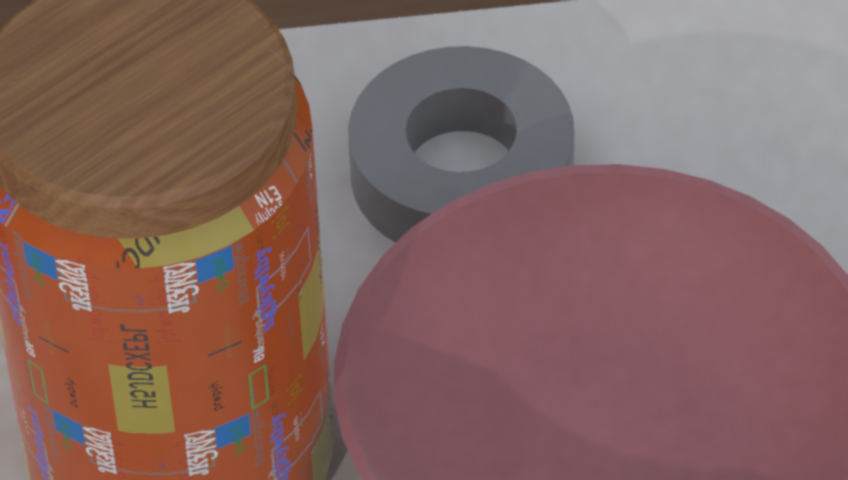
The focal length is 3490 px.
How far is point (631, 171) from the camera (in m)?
0.968
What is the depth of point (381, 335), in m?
0.947
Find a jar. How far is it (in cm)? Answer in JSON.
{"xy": [160, 244], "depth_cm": 82.5}
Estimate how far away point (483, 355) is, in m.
0.965
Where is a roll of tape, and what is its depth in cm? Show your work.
Location: (441, 107)
Edges: (350, 171), (554, 82)
Size in pixels = sqrt((554 - 350)**2 + (171 - 82)**2) = 223 px
Physical size ~ 6.6 cm
Distance from the camera = focal length * physical size / size in pixels = 3490 * 6.6 / 223 = 103.3 cm
